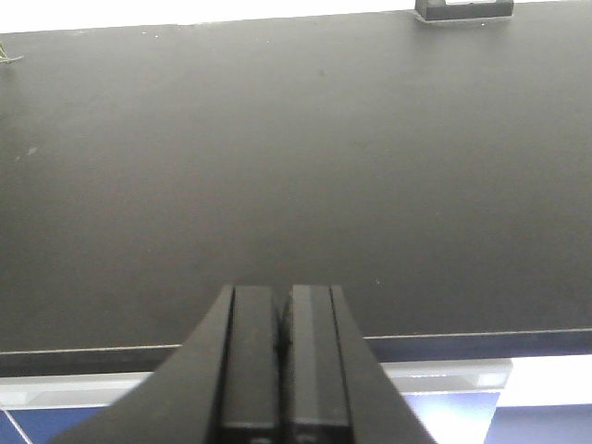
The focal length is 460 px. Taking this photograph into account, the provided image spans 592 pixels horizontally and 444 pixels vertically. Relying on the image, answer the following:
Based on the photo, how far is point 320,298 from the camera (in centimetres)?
10.9

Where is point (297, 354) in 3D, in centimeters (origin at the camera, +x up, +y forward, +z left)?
(-3.0, 8.9, -0.2)

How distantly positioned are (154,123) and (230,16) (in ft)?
1.85

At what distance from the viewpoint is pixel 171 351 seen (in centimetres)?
28.3

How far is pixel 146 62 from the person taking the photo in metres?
0.70

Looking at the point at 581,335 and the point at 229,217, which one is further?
the point at 229,217

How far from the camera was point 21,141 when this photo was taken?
48.9cm

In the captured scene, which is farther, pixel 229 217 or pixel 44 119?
pixel 44 119

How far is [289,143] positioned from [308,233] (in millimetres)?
139

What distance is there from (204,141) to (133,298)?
208 mm

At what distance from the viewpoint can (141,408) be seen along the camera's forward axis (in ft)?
0.23

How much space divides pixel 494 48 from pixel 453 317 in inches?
19.33

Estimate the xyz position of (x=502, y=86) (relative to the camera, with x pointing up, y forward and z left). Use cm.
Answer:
(12.9, 51.6, -24.4)

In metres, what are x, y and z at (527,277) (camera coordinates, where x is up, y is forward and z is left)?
(-0.047, 0.284, -0.149)

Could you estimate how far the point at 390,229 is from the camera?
12.95 inches

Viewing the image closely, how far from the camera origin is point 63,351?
26.4cm

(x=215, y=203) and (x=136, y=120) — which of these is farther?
(x=136, y=120)

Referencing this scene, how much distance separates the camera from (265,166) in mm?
413

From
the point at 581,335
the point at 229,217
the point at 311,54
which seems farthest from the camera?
the point at 311,54

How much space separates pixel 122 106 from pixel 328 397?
53.1 cm

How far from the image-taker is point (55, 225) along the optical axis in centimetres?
36.4

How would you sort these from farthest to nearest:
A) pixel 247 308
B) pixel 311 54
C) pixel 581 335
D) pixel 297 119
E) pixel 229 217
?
pixel 311 54 → pixel 297 119 → pixel 229 217 → pixel 581 335 → pixel 247 308

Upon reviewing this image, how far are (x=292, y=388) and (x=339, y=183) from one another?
309 millimetres
